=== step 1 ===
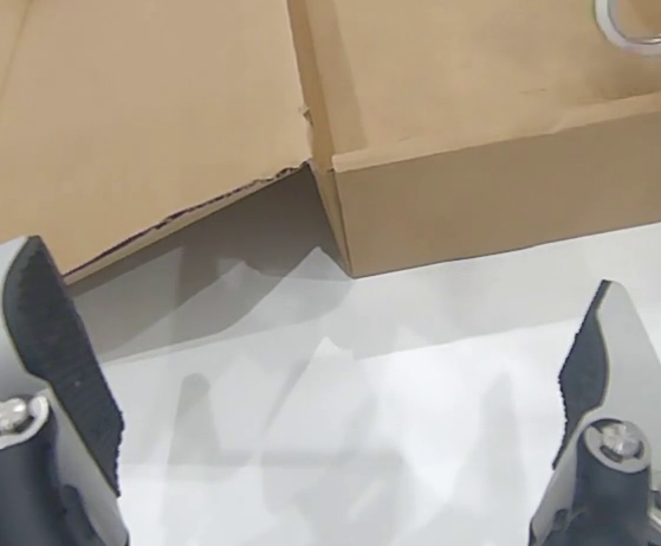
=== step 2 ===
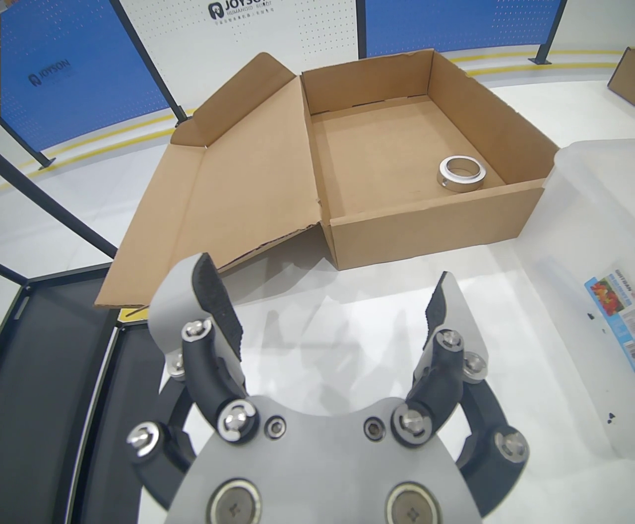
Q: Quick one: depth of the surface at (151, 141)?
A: 1.306 meters.
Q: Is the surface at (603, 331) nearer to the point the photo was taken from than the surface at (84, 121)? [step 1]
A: Yes.
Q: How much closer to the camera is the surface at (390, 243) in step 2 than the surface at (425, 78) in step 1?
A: 0.088 meters.
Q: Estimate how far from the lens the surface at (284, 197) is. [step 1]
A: 0.265 meters.
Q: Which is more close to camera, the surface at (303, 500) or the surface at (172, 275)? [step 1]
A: The surface at (303, 500).
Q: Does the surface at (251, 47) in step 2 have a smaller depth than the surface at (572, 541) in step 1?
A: No.
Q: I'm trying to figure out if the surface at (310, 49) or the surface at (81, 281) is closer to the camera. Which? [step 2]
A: The surface at (81, 281).
